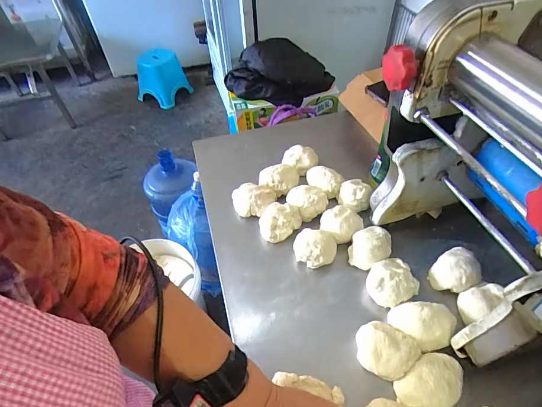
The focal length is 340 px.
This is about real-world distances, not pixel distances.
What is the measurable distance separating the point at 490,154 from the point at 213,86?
6.473 ft

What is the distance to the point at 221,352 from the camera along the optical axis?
357 millimetres

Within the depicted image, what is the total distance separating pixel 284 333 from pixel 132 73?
2233 mm

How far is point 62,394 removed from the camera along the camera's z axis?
189mm

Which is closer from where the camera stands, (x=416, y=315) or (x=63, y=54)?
(x=416, y=315)

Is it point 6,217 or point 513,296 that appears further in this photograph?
point 513,296

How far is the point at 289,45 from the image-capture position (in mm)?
1106

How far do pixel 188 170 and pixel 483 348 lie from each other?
1156 millimetres

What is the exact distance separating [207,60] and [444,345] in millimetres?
2190

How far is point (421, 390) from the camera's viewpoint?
406mm

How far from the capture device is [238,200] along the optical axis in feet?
2.068

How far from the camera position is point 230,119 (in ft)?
4.068

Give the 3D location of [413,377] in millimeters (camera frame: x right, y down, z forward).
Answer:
(175, 214, 416)

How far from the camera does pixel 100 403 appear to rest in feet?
0.691

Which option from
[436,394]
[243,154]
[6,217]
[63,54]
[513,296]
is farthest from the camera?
[63,54]

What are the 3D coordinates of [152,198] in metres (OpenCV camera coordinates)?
(-0.469, -0.020, 1.338)

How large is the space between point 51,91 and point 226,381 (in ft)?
7.231

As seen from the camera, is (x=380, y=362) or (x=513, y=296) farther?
(x=380, y=362)

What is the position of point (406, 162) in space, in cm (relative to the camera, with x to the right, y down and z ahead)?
(19.2, -5.8, 48.1)

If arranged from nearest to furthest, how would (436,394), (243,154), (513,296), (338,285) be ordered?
(513,296) → (436,394) → (338,285) → (243,154)

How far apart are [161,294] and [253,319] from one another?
232mm

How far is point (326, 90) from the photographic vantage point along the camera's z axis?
113.4 centimetres

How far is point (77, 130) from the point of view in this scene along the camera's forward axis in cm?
219.0
